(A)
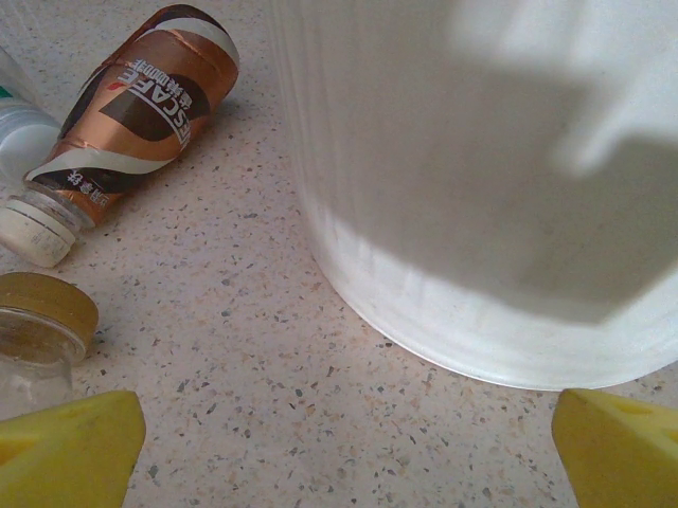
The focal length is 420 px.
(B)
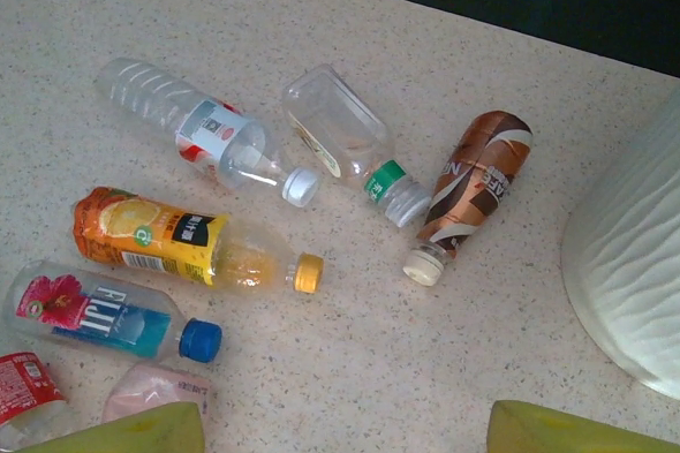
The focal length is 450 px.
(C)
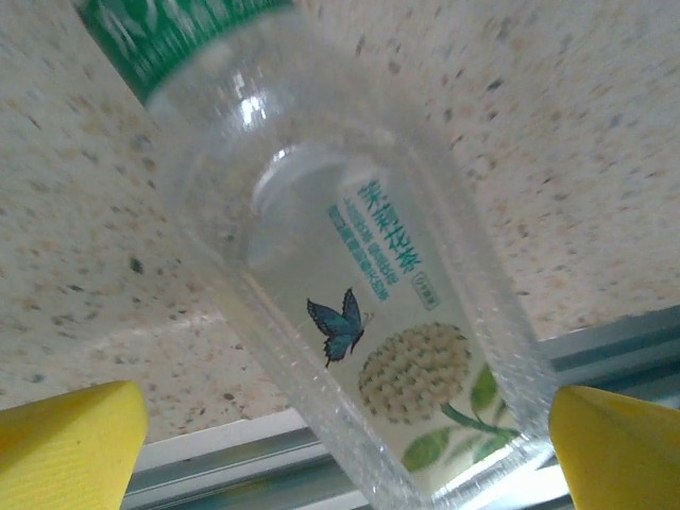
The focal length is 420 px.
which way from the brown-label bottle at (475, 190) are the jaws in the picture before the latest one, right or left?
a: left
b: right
a
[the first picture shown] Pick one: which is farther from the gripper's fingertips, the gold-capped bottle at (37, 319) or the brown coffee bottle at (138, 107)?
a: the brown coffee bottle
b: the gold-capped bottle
a
